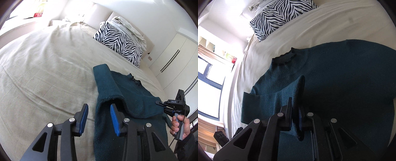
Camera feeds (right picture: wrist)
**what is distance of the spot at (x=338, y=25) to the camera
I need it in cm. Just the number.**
20.9

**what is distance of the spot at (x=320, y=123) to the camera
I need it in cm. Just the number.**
6.2

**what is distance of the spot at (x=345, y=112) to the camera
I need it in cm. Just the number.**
13.3

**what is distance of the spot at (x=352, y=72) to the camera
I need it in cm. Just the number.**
15.1

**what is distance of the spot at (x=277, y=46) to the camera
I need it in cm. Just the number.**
38.8

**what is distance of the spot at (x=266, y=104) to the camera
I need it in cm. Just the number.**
23.0

